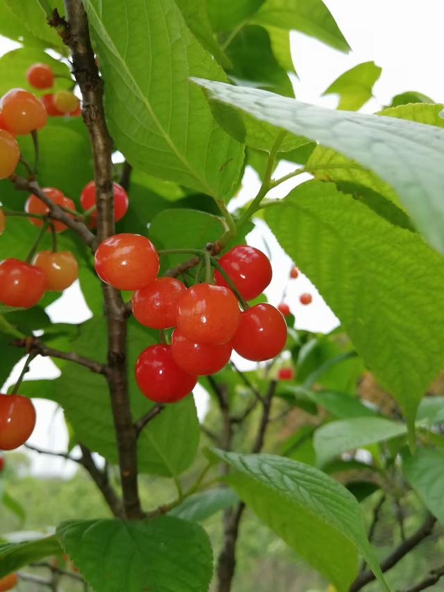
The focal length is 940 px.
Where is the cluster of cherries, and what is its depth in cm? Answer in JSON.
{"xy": [192, 314], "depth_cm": 21.0}
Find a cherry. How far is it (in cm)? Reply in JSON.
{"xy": [127, 261], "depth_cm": 21.6}
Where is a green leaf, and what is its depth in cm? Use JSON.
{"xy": [305, 512], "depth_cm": 27.8}
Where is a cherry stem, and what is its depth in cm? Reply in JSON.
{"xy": [23, 373], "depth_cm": 26.1}
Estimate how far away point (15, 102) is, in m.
0.26
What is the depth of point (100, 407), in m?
0.30
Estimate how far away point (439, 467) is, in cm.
34.0
